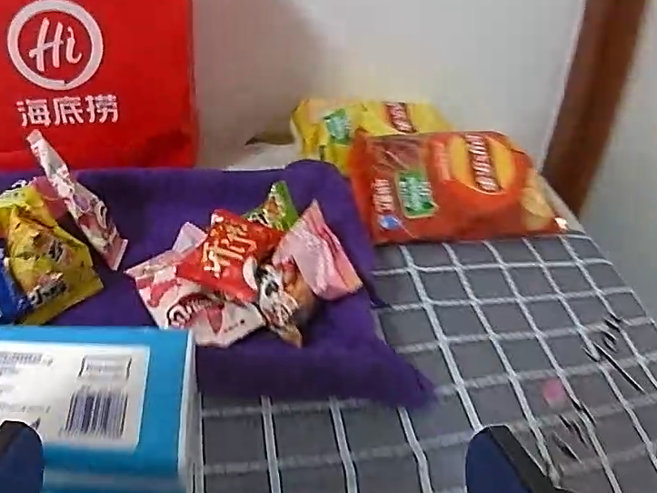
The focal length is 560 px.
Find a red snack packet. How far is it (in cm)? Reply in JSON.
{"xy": [236, 245], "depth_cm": 38.1}
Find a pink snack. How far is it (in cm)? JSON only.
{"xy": [307, 245], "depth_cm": 37.0}
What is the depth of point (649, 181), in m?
0.525
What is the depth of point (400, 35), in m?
0.558
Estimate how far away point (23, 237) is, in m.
0.350
